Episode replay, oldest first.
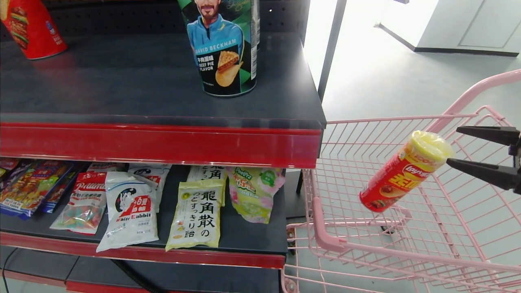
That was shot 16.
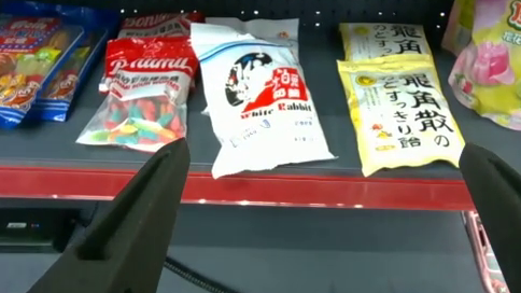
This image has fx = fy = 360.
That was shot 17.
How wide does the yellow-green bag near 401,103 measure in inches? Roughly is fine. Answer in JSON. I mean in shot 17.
{"value_in": 4}
